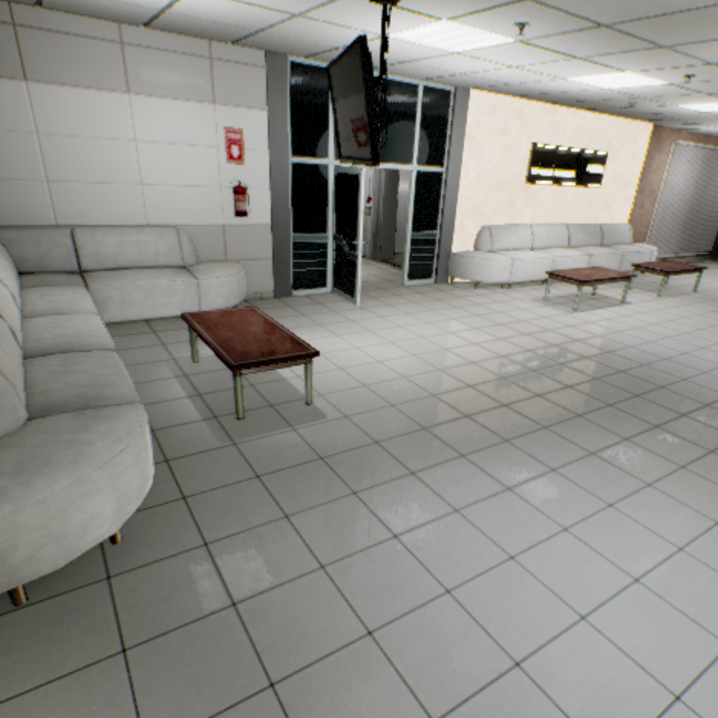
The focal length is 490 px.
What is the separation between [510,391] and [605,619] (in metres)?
2.86

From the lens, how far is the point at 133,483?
9.22 ft

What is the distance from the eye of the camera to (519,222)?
10.3 metres

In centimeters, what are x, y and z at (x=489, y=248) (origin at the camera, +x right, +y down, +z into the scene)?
(258, -214, 966)

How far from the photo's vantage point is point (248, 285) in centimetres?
779

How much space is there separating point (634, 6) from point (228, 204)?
5244 mm

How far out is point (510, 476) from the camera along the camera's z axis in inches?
141

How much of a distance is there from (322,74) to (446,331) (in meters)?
4.09

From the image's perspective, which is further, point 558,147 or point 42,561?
point 558,147

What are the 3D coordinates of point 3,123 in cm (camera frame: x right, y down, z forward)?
(-383, -253, 581)

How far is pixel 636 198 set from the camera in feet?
39.4

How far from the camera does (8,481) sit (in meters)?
2.36

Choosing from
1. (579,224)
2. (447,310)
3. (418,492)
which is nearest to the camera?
(418,492)

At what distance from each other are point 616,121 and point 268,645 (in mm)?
12298

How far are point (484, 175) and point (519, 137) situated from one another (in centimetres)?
106

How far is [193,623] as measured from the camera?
2.34 meters

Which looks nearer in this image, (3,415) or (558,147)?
(3,415)

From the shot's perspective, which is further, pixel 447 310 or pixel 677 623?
pixel 447 310

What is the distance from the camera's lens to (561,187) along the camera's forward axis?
10.5 metres

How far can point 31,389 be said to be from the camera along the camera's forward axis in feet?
10.7

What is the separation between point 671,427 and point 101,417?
15.3 feet

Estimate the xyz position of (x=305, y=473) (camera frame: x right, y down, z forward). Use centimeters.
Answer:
(-38, 84, 354)

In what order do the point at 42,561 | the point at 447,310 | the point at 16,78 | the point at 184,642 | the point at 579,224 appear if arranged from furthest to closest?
the point at 579,224 > the point at 447,310 > the point at 16,78 > the point at 42,561 > the point at 184,642
